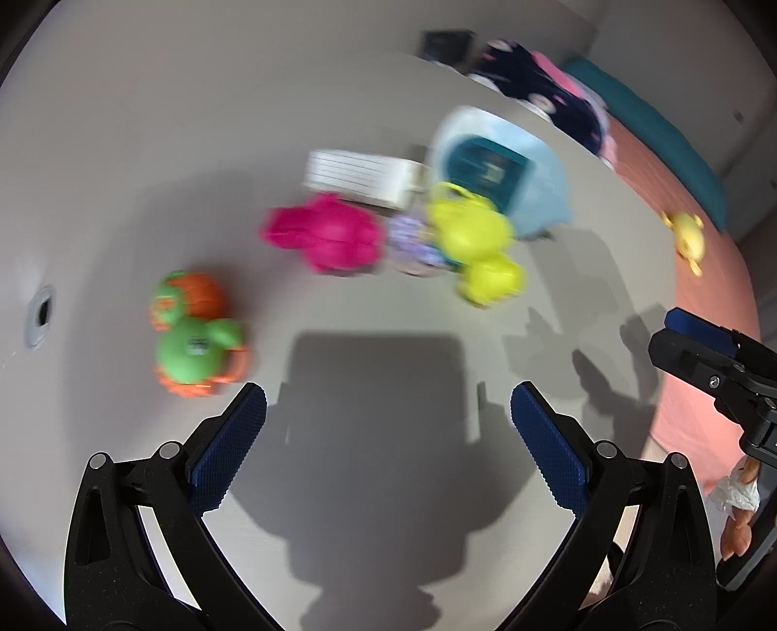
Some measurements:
[request] From this photo, how wide is the bright pink toy (cm)? Just the number.
[reply] 3.8
